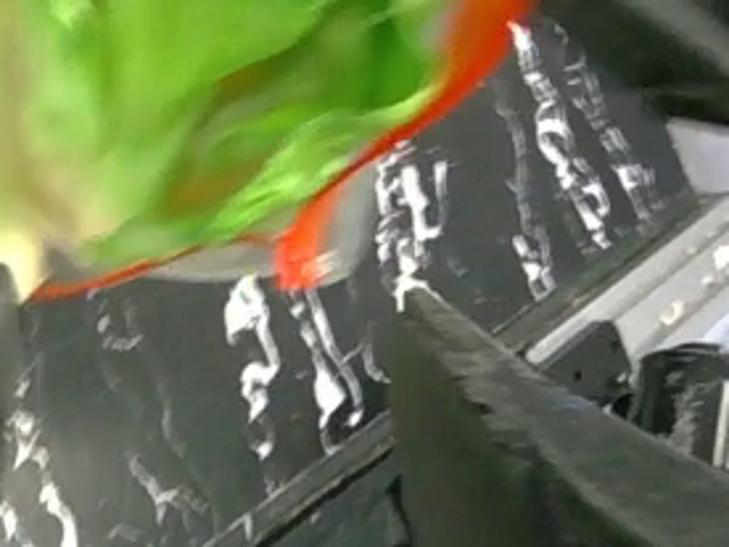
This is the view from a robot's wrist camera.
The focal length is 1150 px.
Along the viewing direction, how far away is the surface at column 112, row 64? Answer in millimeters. 217 millimeters
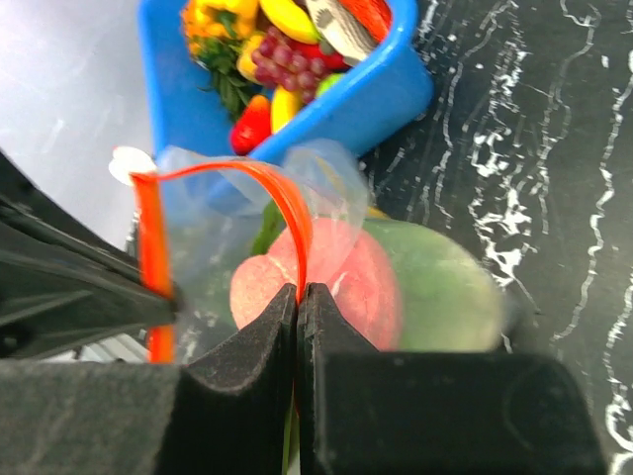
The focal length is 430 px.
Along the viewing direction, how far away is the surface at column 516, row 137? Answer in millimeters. 363 millimeters
